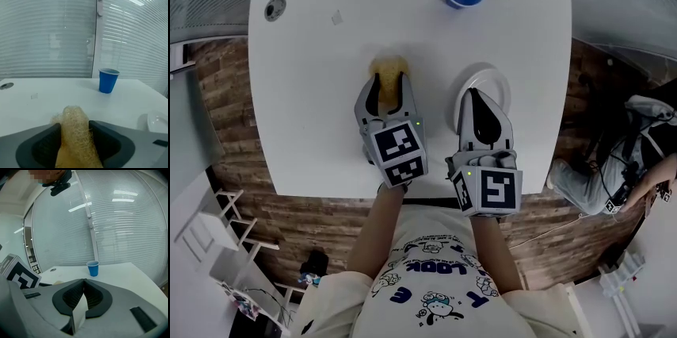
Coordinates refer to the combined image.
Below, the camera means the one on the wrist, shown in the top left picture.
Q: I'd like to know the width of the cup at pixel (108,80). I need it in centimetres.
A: I'd say 5.3 centimetres.
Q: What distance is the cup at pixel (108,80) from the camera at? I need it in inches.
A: The depth is 9.0 inches.
